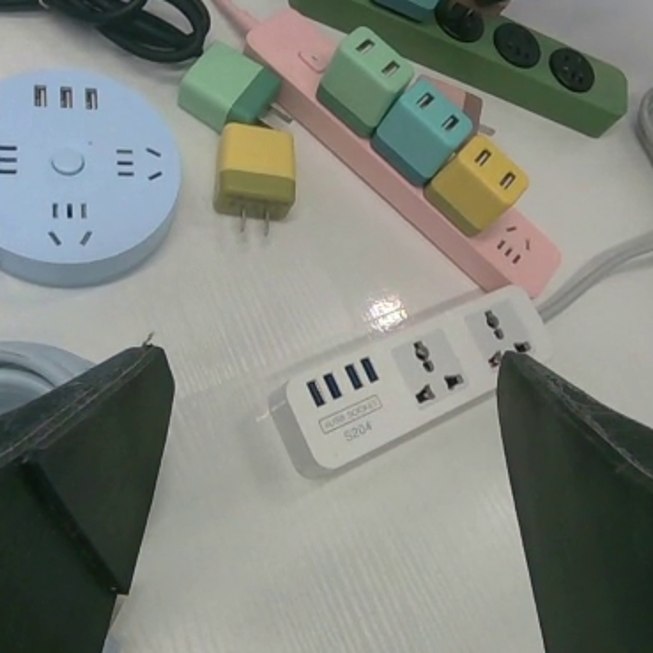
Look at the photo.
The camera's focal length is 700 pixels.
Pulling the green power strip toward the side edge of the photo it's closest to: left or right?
right
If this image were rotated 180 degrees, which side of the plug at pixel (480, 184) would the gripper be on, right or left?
right
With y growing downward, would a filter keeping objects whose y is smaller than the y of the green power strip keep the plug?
no
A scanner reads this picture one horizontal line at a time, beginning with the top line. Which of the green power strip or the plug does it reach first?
the green power strip
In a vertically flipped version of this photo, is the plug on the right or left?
right
